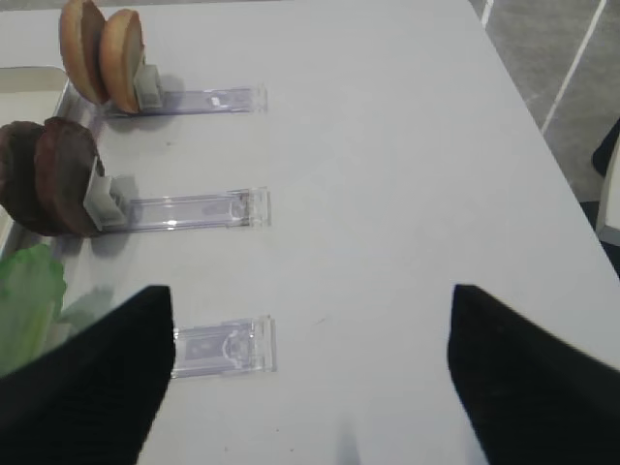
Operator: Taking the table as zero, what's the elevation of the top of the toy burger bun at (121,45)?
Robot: Its top is 0.089 m up.
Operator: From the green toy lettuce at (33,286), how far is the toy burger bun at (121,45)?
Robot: Roughly 0.243 m in a straight line.
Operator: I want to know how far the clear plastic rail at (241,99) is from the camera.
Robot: Depth: 0.506 m.
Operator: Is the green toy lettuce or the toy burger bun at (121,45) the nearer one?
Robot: Looks like the green toy lettuce.
